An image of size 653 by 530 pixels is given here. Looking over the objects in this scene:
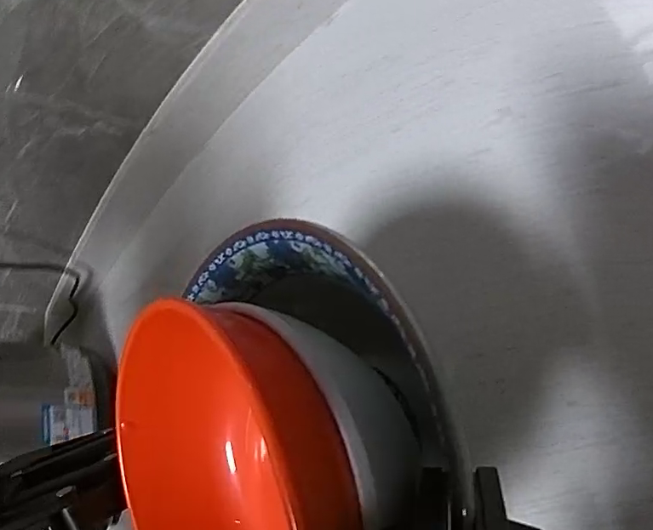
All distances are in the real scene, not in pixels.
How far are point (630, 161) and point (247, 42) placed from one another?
311 millimetres

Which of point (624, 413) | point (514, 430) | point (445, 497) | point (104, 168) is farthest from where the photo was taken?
point (104, 168)

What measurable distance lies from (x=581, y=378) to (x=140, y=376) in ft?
0.547

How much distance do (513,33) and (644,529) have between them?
24.6 cm

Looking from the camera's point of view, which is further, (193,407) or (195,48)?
(195,48)

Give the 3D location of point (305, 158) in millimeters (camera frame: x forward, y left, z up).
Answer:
(358, 16, 73)

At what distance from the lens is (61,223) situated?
22.72 inches

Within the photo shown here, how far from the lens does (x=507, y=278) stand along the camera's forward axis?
0.721 feet

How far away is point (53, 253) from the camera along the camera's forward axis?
62.5 centimetres

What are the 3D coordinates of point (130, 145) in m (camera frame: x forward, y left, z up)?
(0.489, 0.198, 0.123)

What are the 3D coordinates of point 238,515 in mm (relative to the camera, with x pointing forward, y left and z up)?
(167, 34, -85)

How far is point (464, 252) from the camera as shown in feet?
0.791

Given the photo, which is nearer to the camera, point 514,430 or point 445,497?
point 445,497

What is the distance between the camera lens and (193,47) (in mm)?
400

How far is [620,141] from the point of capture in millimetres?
193

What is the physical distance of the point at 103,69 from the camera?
0.397 meters

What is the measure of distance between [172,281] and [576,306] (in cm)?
38.7

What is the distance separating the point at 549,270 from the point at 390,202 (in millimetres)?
106

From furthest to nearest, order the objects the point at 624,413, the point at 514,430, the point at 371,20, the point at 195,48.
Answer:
1. the point at 195,48
2. the point at 371,20
3. the point at 514,430
4. the point at 624,413

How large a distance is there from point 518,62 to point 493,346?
0.478 feet

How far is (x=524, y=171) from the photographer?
0.226m

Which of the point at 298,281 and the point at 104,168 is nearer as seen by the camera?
the point at 298,281

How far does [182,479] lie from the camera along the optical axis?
0.176 meters
